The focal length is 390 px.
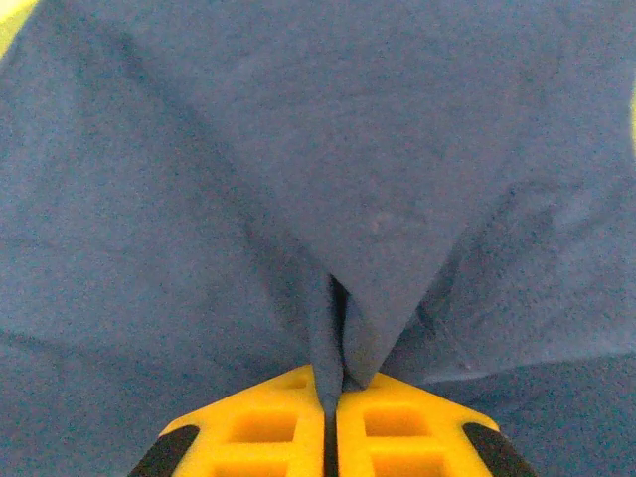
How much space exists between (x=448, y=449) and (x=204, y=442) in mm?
36

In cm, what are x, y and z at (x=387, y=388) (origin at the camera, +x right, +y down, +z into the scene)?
(1.2, 2.9, 7.5)

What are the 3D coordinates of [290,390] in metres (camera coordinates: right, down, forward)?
(-0.006, 0.030, 0.076)

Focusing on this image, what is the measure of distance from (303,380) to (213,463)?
2.9 cm

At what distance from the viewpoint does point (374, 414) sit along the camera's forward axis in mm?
70

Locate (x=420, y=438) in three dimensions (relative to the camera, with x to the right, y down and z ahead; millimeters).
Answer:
(15, 30, 59)

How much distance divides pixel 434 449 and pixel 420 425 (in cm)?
1.0

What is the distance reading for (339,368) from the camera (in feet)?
0.229

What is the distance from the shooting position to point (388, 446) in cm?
5.8

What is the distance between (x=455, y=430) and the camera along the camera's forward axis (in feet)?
0.199

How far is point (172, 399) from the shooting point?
0.102 m

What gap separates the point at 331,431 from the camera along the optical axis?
0.221ft

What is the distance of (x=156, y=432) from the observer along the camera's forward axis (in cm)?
10.2

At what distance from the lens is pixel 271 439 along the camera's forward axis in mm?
72

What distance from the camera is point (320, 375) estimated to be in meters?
0.070
